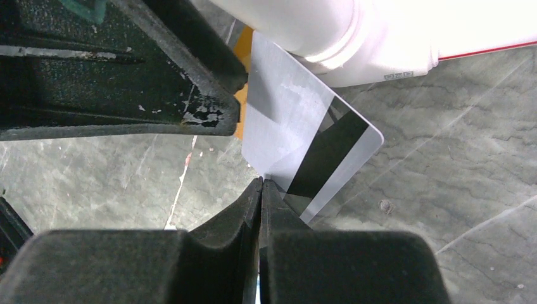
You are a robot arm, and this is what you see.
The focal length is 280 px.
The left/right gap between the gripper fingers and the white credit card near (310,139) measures 2.0 cm right.
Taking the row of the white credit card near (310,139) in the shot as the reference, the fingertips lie below it.
